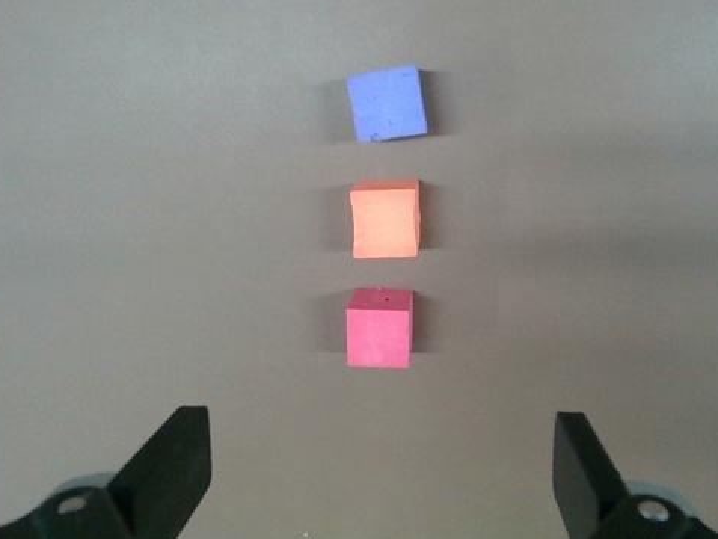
Is the purple-blue cube near column 386, row 97 small enough across to fit a 2 inches opening? (yes/no)
Answer: No.
From this vantage point, how far off is the orange block? No need to be exact. Don't use digits.
Answer: Twenty-one inches.
